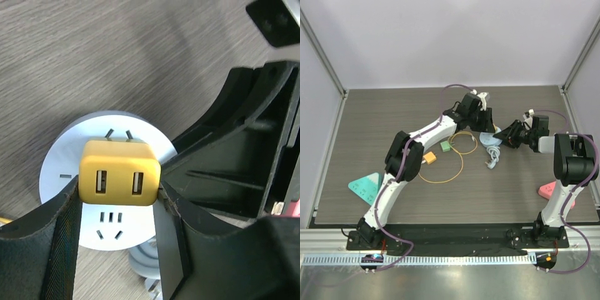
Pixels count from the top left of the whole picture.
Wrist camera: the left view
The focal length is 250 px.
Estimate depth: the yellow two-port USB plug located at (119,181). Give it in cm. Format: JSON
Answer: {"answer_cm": 12.4}
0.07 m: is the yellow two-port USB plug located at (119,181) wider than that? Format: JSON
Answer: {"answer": false}
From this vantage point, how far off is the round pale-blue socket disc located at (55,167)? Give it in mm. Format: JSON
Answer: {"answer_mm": 163}
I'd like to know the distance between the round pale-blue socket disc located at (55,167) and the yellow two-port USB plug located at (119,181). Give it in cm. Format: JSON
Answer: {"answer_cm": 5.8}
